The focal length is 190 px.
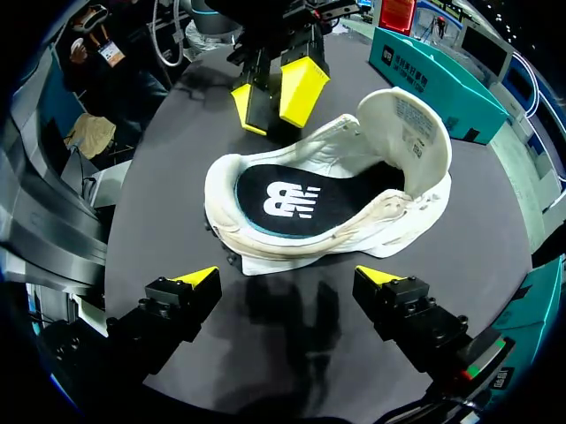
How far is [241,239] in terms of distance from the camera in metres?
0.117

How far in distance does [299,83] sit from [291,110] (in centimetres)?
1.8

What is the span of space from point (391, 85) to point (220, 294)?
564 mm

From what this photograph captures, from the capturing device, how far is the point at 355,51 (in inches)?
19.65

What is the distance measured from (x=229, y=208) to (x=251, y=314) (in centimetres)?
13.1

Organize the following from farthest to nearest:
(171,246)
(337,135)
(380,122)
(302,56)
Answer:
(171,246) > (337,135) > (380,122) > (302,56)

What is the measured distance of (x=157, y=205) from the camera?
23.1cm

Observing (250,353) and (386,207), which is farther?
(250,353)

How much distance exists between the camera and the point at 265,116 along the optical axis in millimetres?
125

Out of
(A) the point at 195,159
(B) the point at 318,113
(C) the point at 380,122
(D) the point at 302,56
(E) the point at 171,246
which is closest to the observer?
(D) the point at 302,56

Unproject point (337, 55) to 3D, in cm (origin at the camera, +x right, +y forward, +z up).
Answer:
(16.7, 46.1, 48.9)

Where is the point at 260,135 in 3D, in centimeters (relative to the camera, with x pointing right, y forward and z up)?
(-4.1, 28.1, 10.6)

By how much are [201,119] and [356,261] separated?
35.3 centimetres

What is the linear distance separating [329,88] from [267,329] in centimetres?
43.6

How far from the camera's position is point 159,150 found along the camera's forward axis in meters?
0.282

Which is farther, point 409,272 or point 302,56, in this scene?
point 409,272

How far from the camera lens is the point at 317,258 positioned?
0.620 feet

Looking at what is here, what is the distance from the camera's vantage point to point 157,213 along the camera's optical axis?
0.226 meters

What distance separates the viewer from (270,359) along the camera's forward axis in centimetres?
14.6

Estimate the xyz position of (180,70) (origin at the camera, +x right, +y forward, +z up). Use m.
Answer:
(-1.005, 1.234, 1.262)

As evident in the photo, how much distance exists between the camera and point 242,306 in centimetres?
17.4

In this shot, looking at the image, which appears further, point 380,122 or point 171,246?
point 171,246

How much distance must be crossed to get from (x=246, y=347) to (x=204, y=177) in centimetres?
22.5
